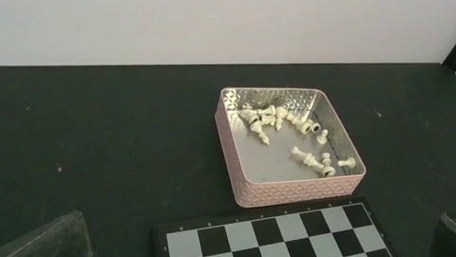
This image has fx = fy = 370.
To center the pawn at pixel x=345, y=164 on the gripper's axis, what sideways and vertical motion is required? Go 11.3 centimetres to the right and 21.7 centimetres down.
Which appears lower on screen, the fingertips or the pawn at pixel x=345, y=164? In the shot, the fingertips appear lower than the pawn at pixel x=345, y=164.
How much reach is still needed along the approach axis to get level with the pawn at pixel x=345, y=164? Around 36.1 centimetres forward.
